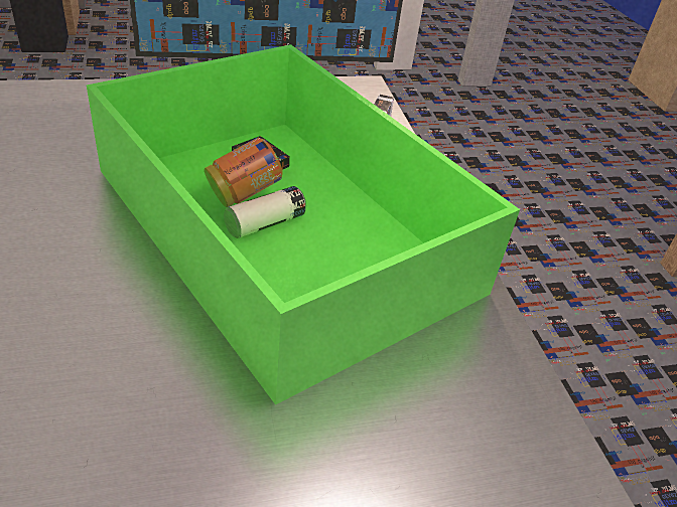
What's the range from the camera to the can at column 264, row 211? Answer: As far as I can tell, the can at column 264, row 211 is 1064 millimetres from the camera.
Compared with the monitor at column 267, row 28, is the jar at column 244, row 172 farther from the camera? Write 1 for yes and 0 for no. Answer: 0
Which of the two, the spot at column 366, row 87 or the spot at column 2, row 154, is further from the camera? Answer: Out of the spot at column 366, row 87 and the spot at column 2, row 154, the one further from the camera is the spot at column 366, row 87.
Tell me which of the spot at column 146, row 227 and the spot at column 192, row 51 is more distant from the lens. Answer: Of the spot at column 146, row 227 and the spot at column 192, row 51, the one sitting further away is the spot at column 192, row 51.
